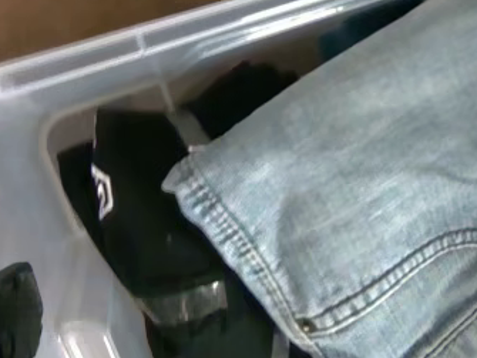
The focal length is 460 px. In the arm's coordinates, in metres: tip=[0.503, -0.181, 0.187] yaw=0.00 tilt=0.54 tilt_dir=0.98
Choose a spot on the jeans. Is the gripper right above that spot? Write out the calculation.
Jeans: at (452, 154)
Spot straight below the gripper: (188, 201)
Gap right in the image ≈ 0.118 m
Gap up in the image ≈ 0.018 m
Image right, in the arm's axes = (cos(yaw), sin(yaw)) = (cos(0.00), sin(0.00)) = (1.000, 0.000)
Image up, in the arm's axes = (-sin(yaw), cos(yaw)) = (0.000, 1.000)
Move = gap right × image right + gap up × image up = 0.118 × (1.000, 0.000) + 0.018 × (0.000, 1.000) = (0.118, 0.018) m
Goal = tip + move = (0.503, -0.181) + (0.118, 0.018) = (0.621, -0.163) m
Length of the move = √(0.118² + 0.018²) = 0.119 m
Lined up (within 0.02 m)? 0.119 ≥ 0.02, so no
